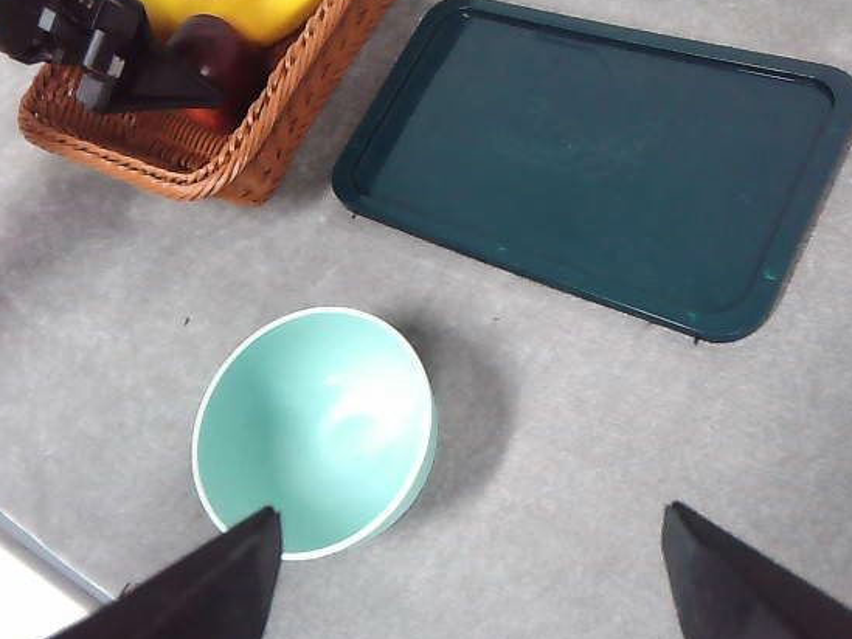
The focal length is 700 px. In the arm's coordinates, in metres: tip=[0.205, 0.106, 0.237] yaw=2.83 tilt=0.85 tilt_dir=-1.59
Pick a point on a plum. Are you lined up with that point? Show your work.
Plum: pixel (219, 53)
Where the gripper would land if lowered vertically: (622, 622)
Error right in the image ≈ -0.207 m
Error up in the image ≈ 0.323 m
Image right, in the arm's axes = (cos(yaw), sin(yaw)) = (cos(2.83), sin(2.83)) = (-0.952, 0.307)
Image up, in the arm's axes = (-sin(yaw), cos(yaw)) = (-0.307, -0.952)
Move = error right × image right + error up × image up = -0.207 × (-0.952, 0.307) + 0.323 × (-0.307, -0.952) = (0.098, -0.371) m
Goal = tip + move = (0.205, 0.106) + (0.098, -0.371) = (0.303, -0.265) m
Distance to move = √(0.098² + (-0.371)²) = 0.384 m
Lined up (within 0.02 m)? 0.384 ≥ 0.02, so no
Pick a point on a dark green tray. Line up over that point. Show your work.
Dark green tray: pixel (599, 162)
Where the gripper would land if lowered vertically: (622, 622)
Error right in the image ≈ 0.009 m (measured in the arm's xy plane; from this camera angle, the point appears left of the landing spot)
Error up in the image ≈ 0.238 m
Image right, in the arm's axes = (cos(yaw), sin(yaw)) = (cos(2.83), sin(2.83)) = (-0.952, 0.307)
Image up, in the arm's axes = (-sin(yaw), cos(yaw)) = (-0.307, -0.952)
Move = error right × image right + error up × image up = 0.009 × (-0.952, 0.307) + 0.238 × (-0.307, -0.952) = (-0.082, -0.224) m
Goal = tip + move = (0.205, 0.106) + (-0.082, -0.224) = (0.123, -0.118) m
Distance to move = √((-0.082)² + (-0.224)²) = 0.239 m
Already lined up (within 0.02 m)? 0.239 ≥ 0.02, so no
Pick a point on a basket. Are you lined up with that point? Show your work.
Basket: pixel (259, 137)
Where the gripper would land if lowered vertically: (622, 622)
Error right in the image ≈ -0.169 m
Error up in the image ≈ 0.249 m
Image right, in the arm's axes = (cos(yaw), sin(yaw)) = (cos(2.83), sin(2.83)) = (-0.952, 0.307)
Image up, in the arm's axes = (-sin(yaw), cos(yaw)) = (-0.307, -0.952)
Move = error right × image right + error up × image up = -0.169 × (-0.952, 0.307) + 0.249 × (-0.307, -0.952) = (0.084, -0.289) m
Goal = tip + move = (0.205, 0.106) + (0.084, -0.289) = (0.289, -0.183) m
Distance to move = √(0.084² + (-0.289)²) = 0.301 m
Lined up (within 0.02 m)? 0.301 ≥ 0.02, so no
